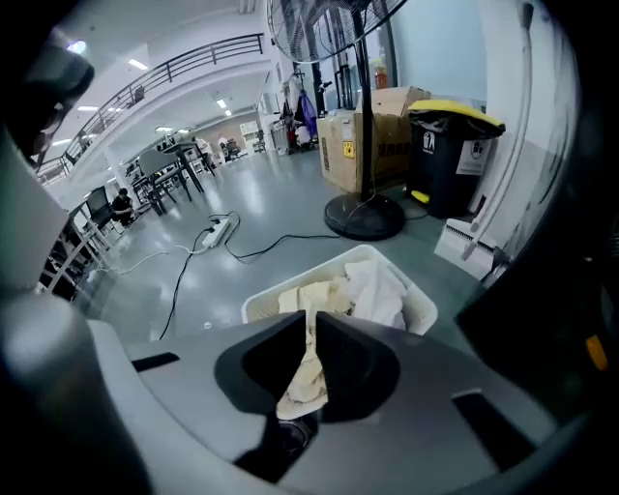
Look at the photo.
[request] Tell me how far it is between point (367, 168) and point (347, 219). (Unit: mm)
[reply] 243 mm
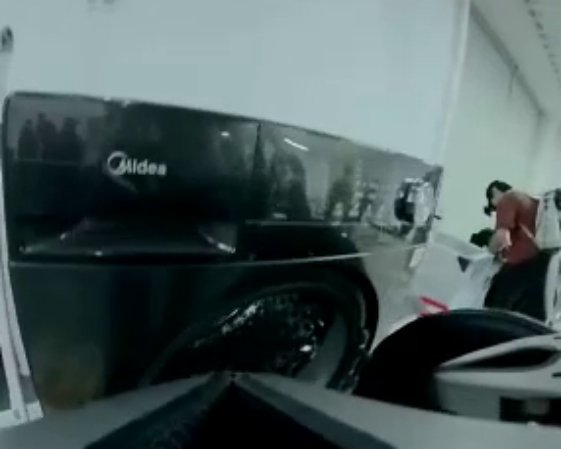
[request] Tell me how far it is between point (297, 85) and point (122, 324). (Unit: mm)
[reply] 1097 mm
